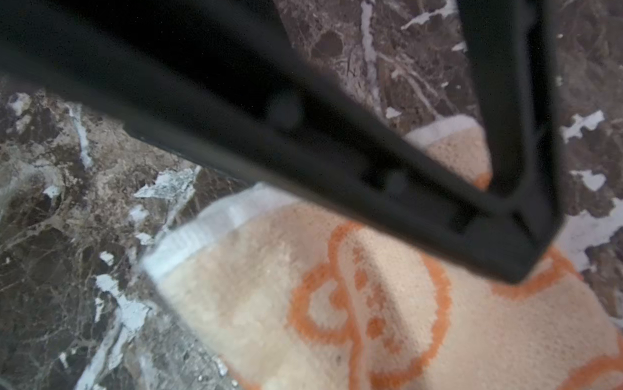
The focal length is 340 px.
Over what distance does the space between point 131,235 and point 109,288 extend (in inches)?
0.88

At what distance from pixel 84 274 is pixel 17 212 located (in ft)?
0.175

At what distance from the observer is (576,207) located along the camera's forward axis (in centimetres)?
11.9

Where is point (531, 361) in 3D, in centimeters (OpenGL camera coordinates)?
(6.4, -4.5, -8.7)

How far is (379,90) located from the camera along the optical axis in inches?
6.30

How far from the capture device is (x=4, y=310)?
6.03 inches

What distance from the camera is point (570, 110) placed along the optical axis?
0.136 meters

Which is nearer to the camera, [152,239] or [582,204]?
[582,204]

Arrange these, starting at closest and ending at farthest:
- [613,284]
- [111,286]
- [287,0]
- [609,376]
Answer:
1. [609,376]
2. [613,284]
3. [111,286]
4. [287,0]

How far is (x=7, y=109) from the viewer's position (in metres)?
0.206

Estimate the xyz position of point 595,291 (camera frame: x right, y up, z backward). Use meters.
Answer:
(0.100, -0.031, -0.106)

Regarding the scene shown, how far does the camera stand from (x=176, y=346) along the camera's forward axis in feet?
0.427

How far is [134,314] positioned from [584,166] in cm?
18.9

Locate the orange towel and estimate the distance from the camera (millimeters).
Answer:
[462, 343], 94 millimeters

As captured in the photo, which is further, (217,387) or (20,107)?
(20,107)

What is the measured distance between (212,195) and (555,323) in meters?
0.136

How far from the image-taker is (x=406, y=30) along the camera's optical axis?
0.172 meters

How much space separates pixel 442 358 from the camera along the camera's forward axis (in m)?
0.094
